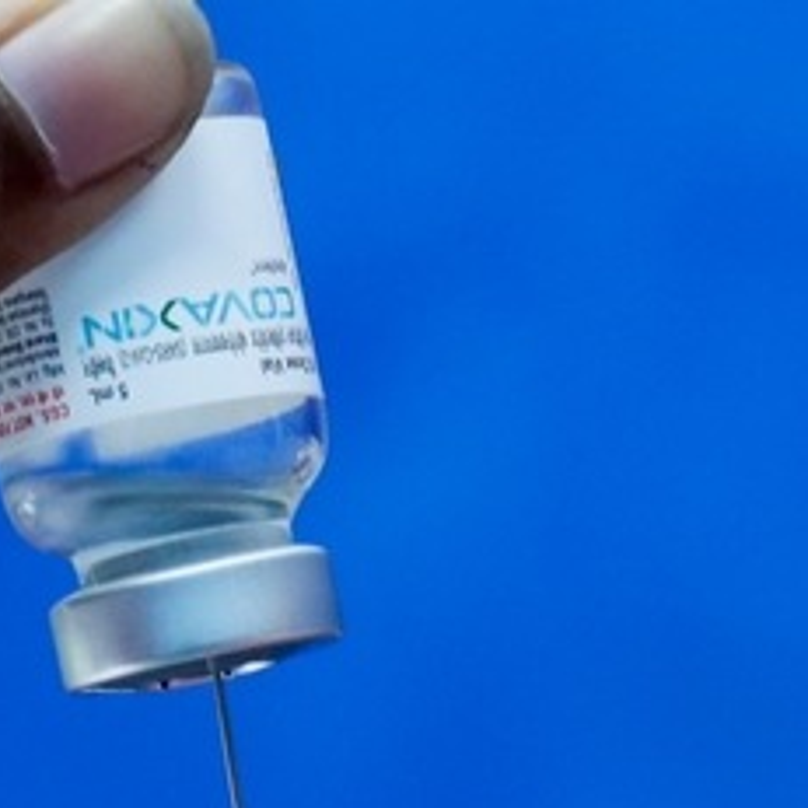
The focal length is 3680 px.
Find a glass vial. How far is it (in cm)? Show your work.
Position in the image: (166, 417)
Opposite edges: (159, 683), (222, 68)
Span in pixels = √((222 − 159)² + (683 − 68)²) = 618 px
True span ≈ 4.3 cm
Depth = focal length × true span ÷ span in pixels = 3680 × 4.3 ÷ 618 = 25.6 cm
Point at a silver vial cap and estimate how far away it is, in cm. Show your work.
Position in the image: (197, 620)
Opposite edges: (57, 648), (334, 589)
Span in pixels = √((334 − 57)² + (648 − 589)²) = 283 px
True span ≈ 2.0 cm
Depth = focal length × true span ÷ span in pixels = 3680 × 2.0 ÷ 283 = 26.0 cm
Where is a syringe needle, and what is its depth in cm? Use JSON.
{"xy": [232, 774], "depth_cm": 27.0}
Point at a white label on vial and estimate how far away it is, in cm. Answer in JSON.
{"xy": [155, 306], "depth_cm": 25.1}
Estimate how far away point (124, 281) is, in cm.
25.2
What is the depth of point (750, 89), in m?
0.348
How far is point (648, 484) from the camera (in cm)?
34.7
